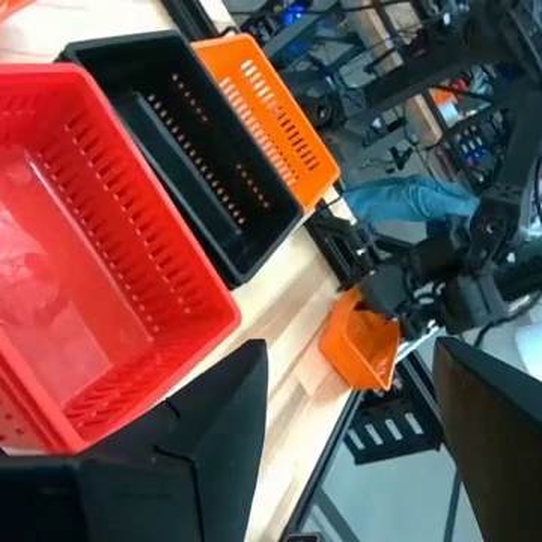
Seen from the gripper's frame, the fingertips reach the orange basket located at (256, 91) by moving 6 cm left, 6 cm up and 38 cm forward.
